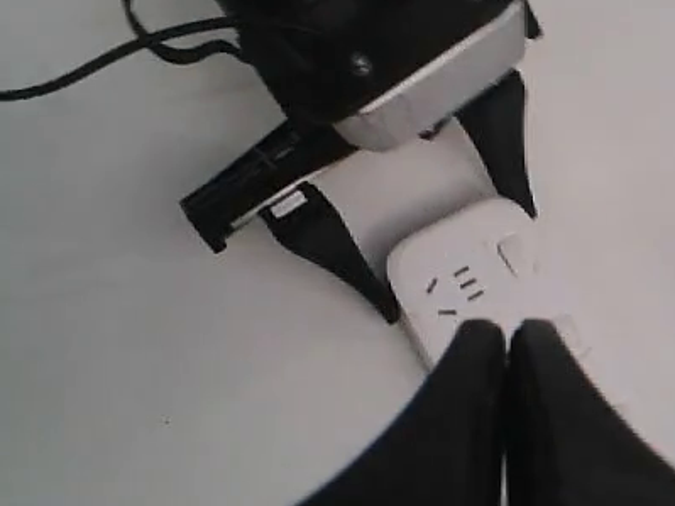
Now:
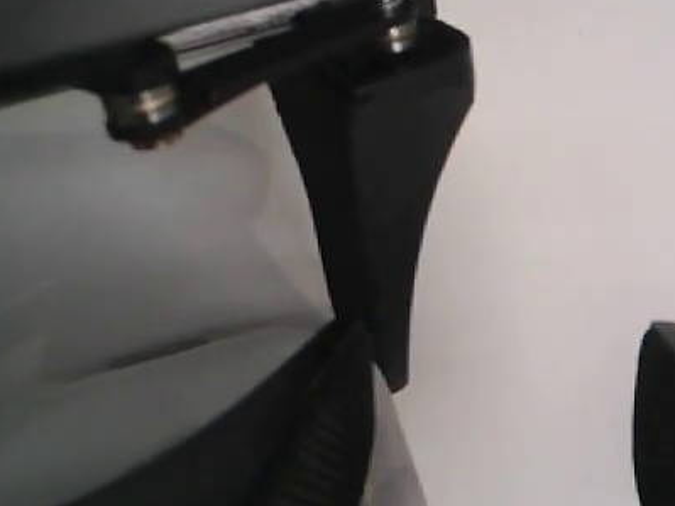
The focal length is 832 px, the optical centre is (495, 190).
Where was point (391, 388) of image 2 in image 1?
[527, 218]
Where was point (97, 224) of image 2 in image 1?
[397, 184]
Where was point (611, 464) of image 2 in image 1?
[640, 240]
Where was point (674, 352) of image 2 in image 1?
on the gripper
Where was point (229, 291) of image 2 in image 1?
[454, 199]
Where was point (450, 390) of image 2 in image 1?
[557, 222]
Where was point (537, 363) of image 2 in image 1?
[595, 203]
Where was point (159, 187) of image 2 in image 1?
[415, 164]
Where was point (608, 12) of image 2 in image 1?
[603, 18]
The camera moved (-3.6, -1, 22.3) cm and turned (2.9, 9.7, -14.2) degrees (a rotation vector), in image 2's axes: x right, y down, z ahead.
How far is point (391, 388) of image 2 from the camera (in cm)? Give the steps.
Match in image 1: (527, 218)
Lens distortion: small
Corrected for the turn = (527, 218) rotated by (-2.9, -9.7, 14.2) degrees = (374, 250)
Shift in y = 250 - 388 = -138 px
Pixels from centre = 250 - 190 = 60 px
Depth = (focal length * move down - pixels from centre * move ahead) / shift = (832 * (-1) - 60 * 22.3) / (-138) = (-832 - 1338) / (-138) = -2170 / (-138) = 15.7 cm
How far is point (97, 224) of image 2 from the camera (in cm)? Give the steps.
Match in image 1: (397, 184)
Lens distortion: small
Corrected for the turn = (397, 184) rotated by (-2.9, -9.7, 14.2) degrees = (251, 184)
Shift in x = 251 - 97 = 154 px
Pixels from centre = 251 - 495 = -244 px
Depth = (focal length * move right - pixels from centre * move ahead) / shift = (832 * (-3.6) - (-244) * 22.3) / 154 = (-2995.2 - (-5441.2)) / 154 = 2446 / 154 = 15.9 cm
